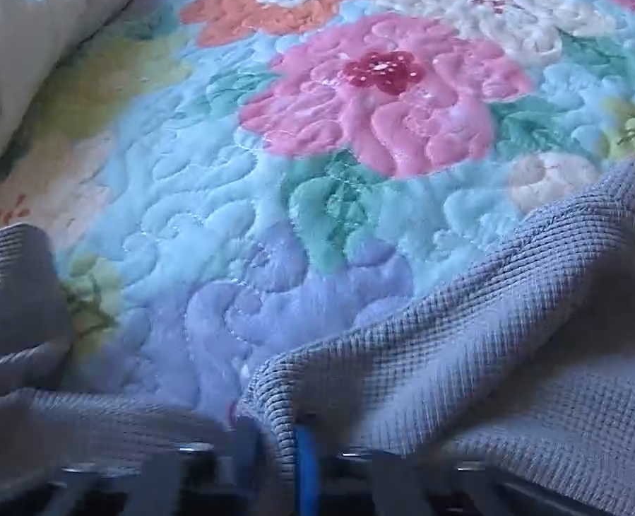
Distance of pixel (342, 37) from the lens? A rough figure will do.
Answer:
~33 centimetres
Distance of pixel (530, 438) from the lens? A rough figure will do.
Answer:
~12 centimetres
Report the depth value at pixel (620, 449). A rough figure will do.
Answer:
~12 centimetres
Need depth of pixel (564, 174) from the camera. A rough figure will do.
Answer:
~22 centimetres
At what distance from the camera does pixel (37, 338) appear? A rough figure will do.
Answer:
~17 centimetres
